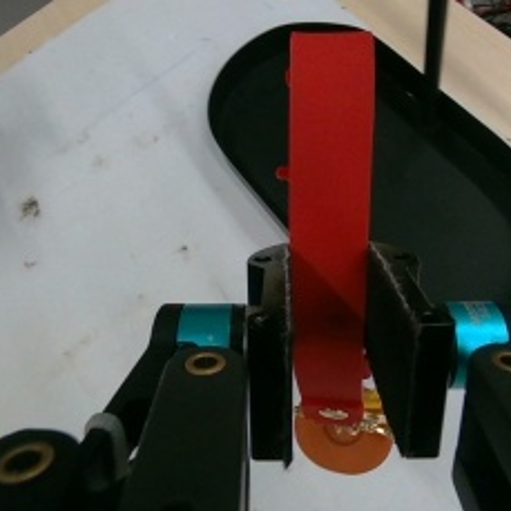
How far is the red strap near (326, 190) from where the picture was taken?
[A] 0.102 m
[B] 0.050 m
A
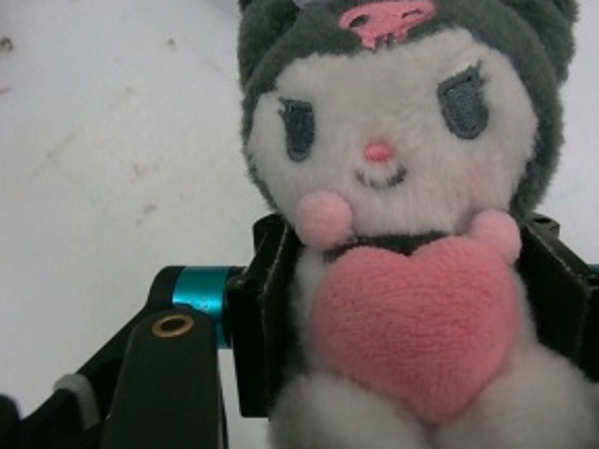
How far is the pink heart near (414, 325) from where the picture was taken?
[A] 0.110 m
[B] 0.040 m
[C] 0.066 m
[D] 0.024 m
C
